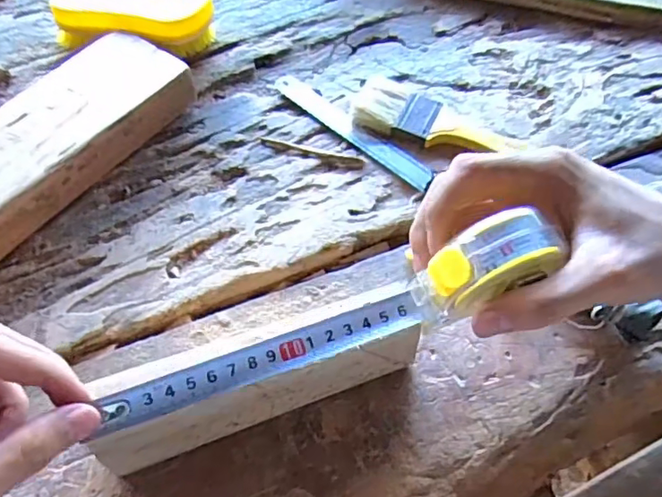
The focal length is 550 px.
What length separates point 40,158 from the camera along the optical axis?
0.36 metres

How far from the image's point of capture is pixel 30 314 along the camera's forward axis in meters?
0.34

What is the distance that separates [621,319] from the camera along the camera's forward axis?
33.1cm

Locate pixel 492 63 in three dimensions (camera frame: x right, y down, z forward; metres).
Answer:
(0.140, -0.160, 0.477)

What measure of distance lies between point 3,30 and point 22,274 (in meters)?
0.24

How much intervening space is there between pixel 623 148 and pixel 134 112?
36.9cm

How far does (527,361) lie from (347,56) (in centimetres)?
29.8

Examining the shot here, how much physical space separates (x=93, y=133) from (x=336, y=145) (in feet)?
0.56

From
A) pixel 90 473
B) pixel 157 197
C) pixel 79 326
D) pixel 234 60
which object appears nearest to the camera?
pixel 90 473

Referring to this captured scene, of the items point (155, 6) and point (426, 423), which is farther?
point (155, 6)

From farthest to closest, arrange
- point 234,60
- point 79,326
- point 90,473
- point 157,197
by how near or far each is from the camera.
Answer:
point 234,60 > point 157,197 > point 79,326 > point 90,473

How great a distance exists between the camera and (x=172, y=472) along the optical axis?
29.9 centimetres

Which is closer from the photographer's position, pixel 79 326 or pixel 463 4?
pixel 79 326

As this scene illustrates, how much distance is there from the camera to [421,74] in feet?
1.54

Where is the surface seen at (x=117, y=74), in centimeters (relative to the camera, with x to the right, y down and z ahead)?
(-15.3, -12.5, 39.8)

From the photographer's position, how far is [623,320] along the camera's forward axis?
0.33 metres

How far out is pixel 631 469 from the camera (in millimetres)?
298

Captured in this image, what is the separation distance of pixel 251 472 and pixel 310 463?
32mm

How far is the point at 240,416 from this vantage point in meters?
0.29

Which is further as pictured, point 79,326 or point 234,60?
point 234,60

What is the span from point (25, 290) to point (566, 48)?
47.0 cm

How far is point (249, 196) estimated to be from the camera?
0.40 metres

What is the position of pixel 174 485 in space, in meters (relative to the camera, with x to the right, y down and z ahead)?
(-0.083, 0.126, 0.294)
